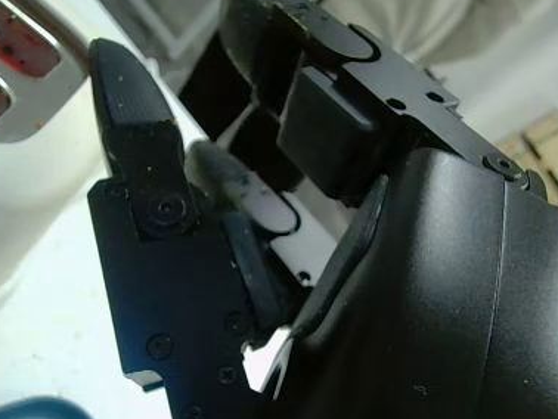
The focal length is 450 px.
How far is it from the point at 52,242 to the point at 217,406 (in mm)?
290

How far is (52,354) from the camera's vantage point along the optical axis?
10.40 inches

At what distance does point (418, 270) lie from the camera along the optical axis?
2.38 inches

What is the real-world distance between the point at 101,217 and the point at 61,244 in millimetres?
274

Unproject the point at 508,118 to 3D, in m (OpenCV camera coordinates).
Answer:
(1.486, -0.581, 2.963)

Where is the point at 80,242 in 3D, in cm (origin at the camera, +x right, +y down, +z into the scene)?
(-14.9, 2.5, 33.1)

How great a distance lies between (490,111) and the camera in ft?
9.88

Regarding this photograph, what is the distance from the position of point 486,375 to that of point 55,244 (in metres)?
0.32

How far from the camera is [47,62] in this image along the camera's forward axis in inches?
6.89

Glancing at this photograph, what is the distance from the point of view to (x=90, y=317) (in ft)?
0.98

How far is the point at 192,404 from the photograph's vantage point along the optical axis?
66 mm

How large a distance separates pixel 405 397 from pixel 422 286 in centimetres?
1.5

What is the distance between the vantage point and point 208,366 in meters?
0.07

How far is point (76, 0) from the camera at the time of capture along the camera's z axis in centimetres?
54.7

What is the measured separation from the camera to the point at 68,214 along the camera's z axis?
1.116 ft

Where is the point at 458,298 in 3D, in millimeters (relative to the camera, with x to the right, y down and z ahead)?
(24, 12, 60)
